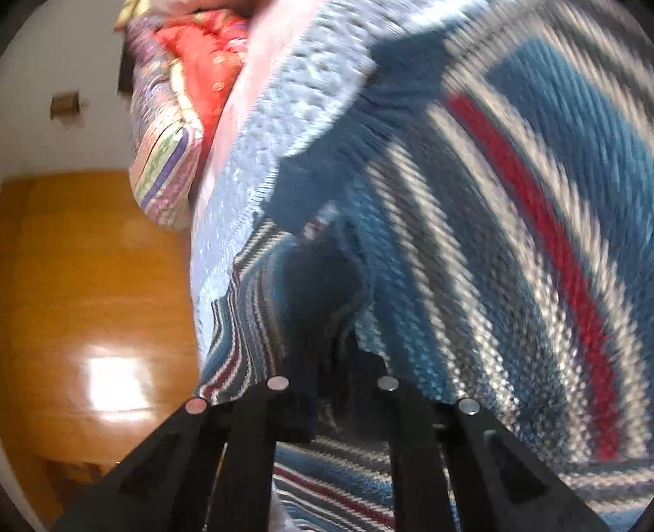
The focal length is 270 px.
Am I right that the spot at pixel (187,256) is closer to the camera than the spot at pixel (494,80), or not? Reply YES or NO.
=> NO
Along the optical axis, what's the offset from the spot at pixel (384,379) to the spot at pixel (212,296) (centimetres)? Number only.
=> 43.5
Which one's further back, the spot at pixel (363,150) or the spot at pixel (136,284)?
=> spot at pixel (136,284)
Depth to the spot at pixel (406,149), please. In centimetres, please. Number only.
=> 11.2
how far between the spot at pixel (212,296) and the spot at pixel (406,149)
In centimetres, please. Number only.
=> 50.6
